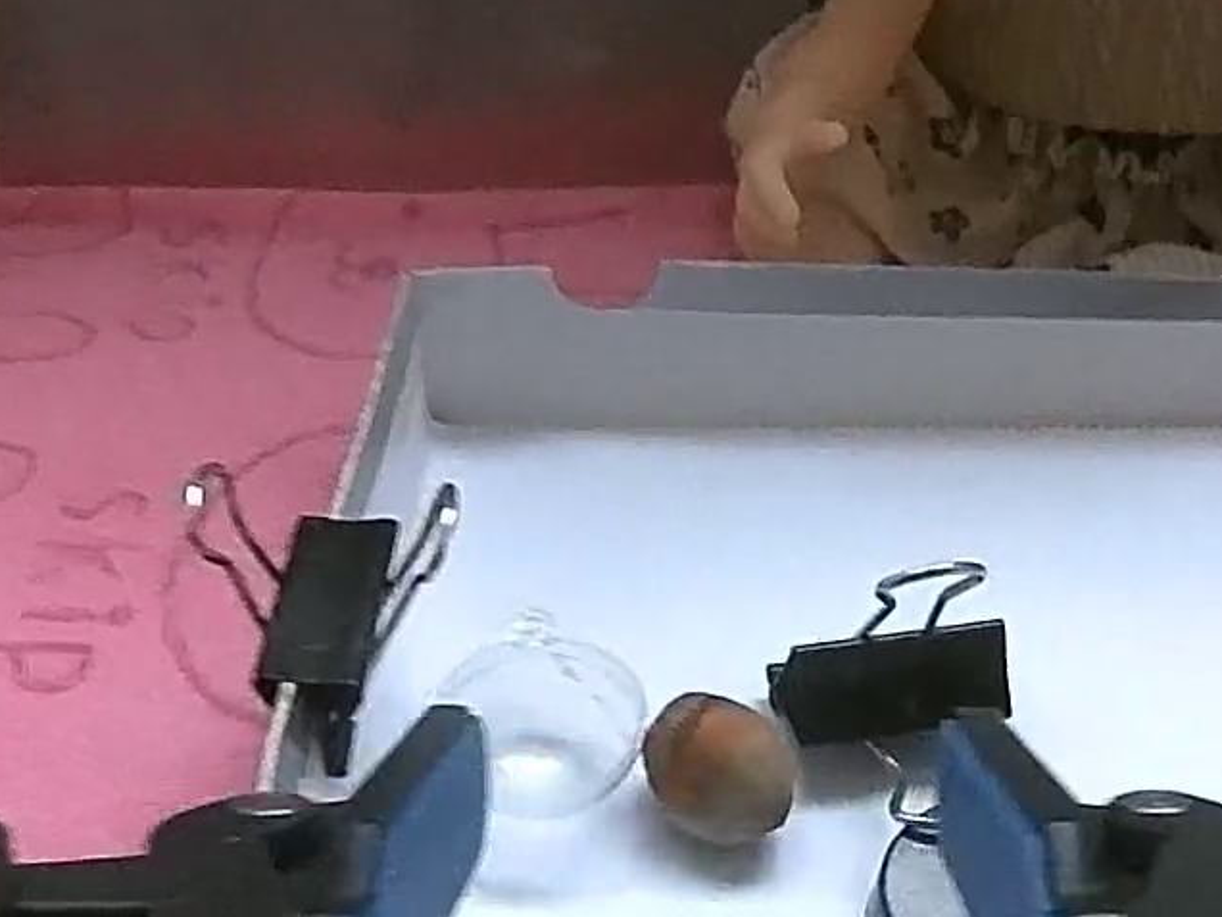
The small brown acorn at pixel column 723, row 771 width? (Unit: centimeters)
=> 2.3 cm
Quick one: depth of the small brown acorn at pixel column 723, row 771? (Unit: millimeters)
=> 194 mm
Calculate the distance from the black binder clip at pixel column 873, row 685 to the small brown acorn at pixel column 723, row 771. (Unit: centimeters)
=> 2.6 cm
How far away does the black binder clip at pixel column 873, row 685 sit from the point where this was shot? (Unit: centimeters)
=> 20.5 cm
